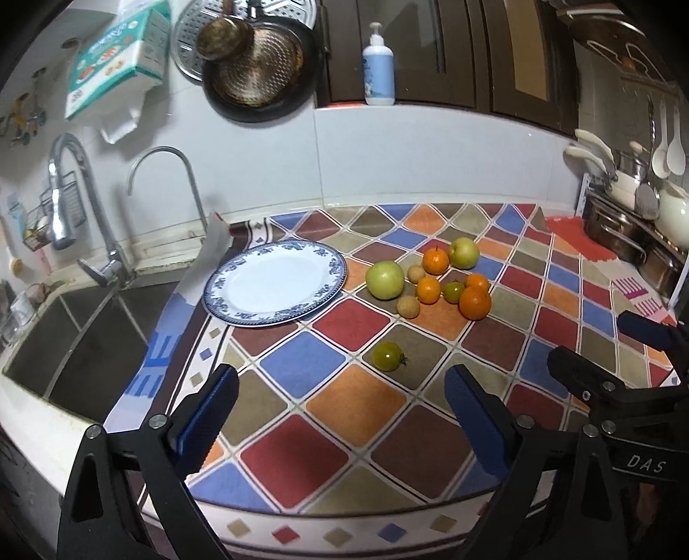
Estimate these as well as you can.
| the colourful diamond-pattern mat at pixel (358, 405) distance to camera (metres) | 0.224 |
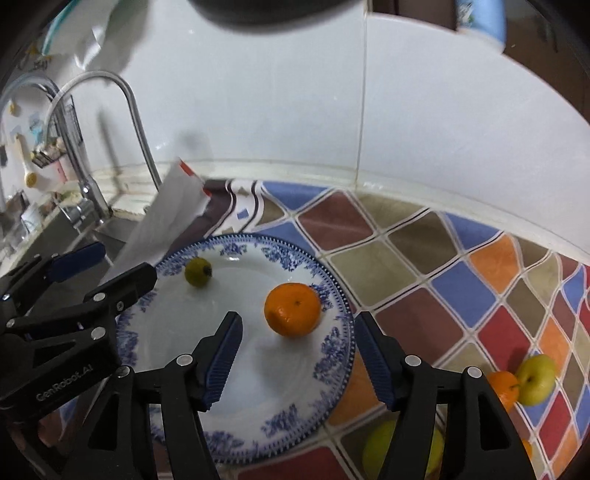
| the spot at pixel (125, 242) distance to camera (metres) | 0.302 |
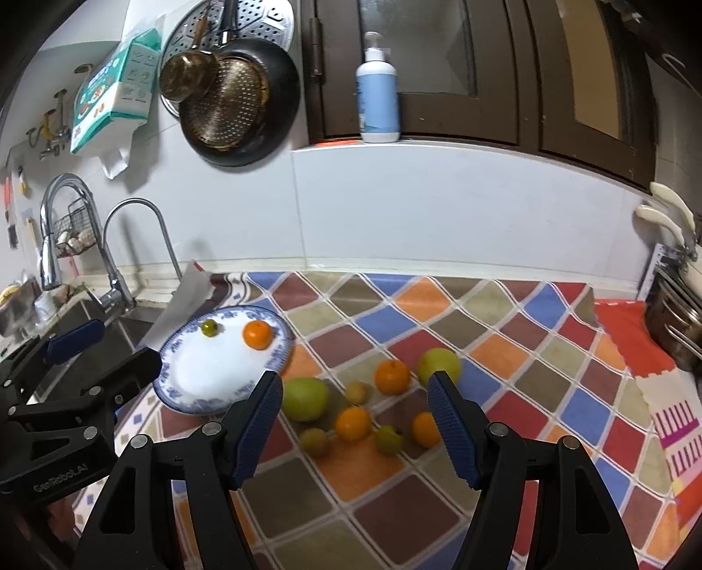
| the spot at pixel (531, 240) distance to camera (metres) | 0.373 |
